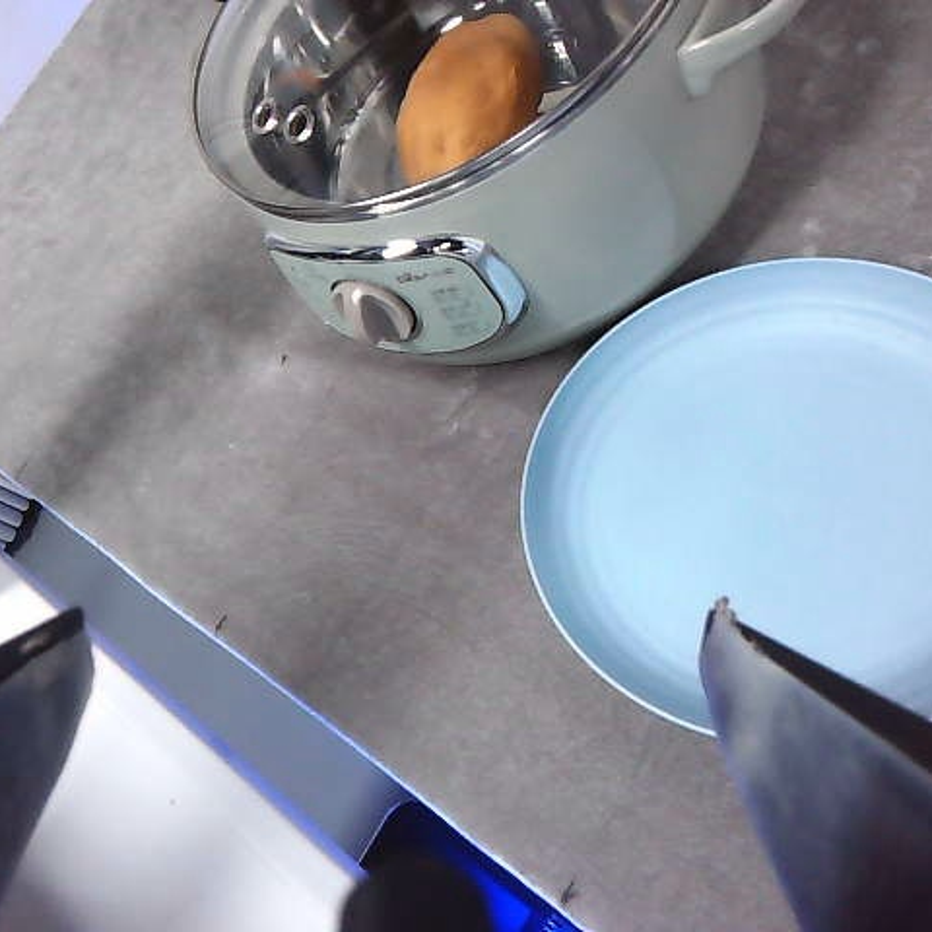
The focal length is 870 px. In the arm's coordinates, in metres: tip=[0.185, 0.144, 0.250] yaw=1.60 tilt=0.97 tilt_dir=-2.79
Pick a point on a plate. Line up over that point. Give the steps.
Plate: at (793, 466)
Spot straight below the gripper: (667, 840)
Error right in the picture ~ 0.072 m
Error up in the picture ~ 0.135 m
Picture right, in the arm's axes = (cos(yaw), sin(yaw)) = (cos(1.60), sin(1.60)) = (-0.029, 1.000)
Picture up, in the arm's axes = (-sin(yaw), cos(yaw)) = (-1.000, -0.029)
Move = error right * picture right + error up * picture up = 0.072 * (-0.029, 1.000) + 0.135 * (-1.000, -0.029) = (-0.137, 0.068) m
Goal = tip + move = (0.185, 0.144) + (-0.137, 0.068) = (0.048, 0.212) m
Length of the move = sqrt((-0.137)**2 + 0.068**2) = 0.153 m
Lined up to begin with (within 0.02 m)? 0.153 >= 0.02, so no
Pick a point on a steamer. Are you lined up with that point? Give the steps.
Steamer: at (620, 214)
Spot straight below the gripper: (667, 840)
Error right in the picture ~ 0.029 m (as if seen from straight overhead; perspective puts the point's pixel left of the landing spot)
Error up in the picture ~ 0.220 m
Picture right, in the arm's axes = (cos(yaw), sin(yaw)) = (cos(1.60), sin(1.60)) = (-0.029, 1.000)
Picture up, in the arm's axes = (-sin(yaw), cos(yaw)) = (-1.000, -0.029)
Move = error right * picture right + error up * picture up = 0.029 * (-0.029, 1.000) + 0.220 * (-1.000, -0.029) = (-0.221, 0.023) m
Goal = tip + move = (0.185, 0.144) + (-0.221, 0.023) = (-0.036, 0.167) m
Length of the move = sqrt((-0.221)**2 + 0.023**2) = 0.222 m
Lined up (within 0.02 m)? 0.222 >= 0.02, so no
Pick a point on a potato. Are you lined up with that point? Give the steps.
Potato: at (470, 94)
Spot straight below the gripper: (667, 840)
Error right in the picture ~ -0.023 m
Error up in the picture ~ 0.291 m
Picture right, in the arm's axes = (cos(yaw), sin(yaw)) = (cos(1.60), sin(1.60)) = (-0.029, 1.000)
Picture up, in the arm's axes = (-sin(yaw), cos(yaw)) = (-1.000, -0.029)
Move = error right * picture right + error up * picture up = -0.023 * (-0.029, 1.000) + 0.291 * (-1.000, -0.029) = (-0.290, -0.031) m
Goal = tip + move = (0.185, 0.144) + (-0.290, -0.031) = (-0.105, 0.113) m
Length of the move = sqrt((-0.290)**2 + (-0.031)**2) = 0.292 m
Lined up (within 0.02 m)? 0.292 >= 0.02, so no
